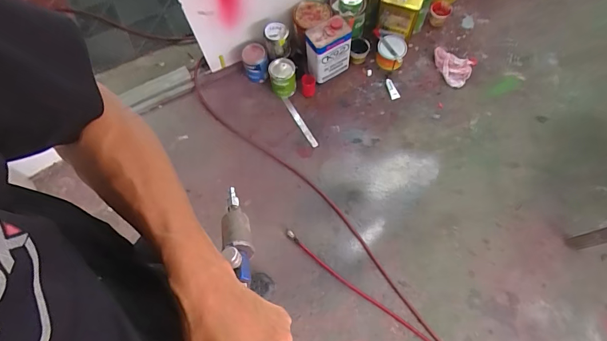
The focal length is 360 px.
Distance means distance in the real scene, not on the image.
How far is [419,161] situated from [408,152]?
0.190 ft

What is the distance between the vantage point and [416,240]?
136.5 centimetres

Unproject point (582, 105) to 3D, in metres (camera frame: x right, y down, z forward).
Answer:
(1.208, -0.282, 1.534)

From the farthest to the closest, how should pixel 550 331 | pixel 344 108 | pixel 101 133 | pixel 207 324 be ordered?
pixel 344 108, pixel 550 331, pixel 101 133, pixel 207 324

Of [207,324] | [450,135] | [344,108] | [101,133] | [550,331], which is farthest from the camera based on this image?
[344,108]

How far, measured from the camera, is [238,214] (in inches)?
18.05

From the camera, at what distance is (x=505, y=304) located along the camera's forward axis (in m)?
1.275

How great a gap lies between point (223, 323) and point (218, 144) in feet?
4.506

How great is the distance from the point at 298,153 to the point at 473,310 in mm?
892

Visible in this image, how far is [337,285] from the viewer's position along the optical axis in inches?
52.21

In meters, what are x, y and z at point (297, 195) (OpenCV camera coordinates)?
(-0.022, 0.098, 1.451)

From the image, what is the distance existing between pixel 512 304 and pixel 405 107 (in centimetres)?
88.6

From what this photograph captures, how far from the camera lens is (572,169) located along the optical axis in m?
1.456

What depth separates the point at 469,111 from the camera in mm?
1589

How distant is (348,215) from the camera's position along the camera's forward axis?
4.674 feet

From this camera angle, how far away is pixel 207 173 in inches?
59.09

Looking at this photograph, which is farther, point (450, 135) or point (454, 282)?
point (450, 135)

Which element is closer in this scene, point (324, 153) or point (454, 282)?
point (454, 282)

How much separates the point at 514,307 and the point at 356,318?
1.859 feet

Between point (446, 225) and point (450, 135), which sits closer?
point (446, 225)

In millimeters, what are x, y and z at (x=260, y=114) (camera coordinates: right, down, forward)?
(-196, -258, 1674)

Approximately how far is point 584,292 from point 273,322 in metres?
1.436

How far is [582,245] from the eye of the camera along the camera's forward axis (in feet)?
4.123
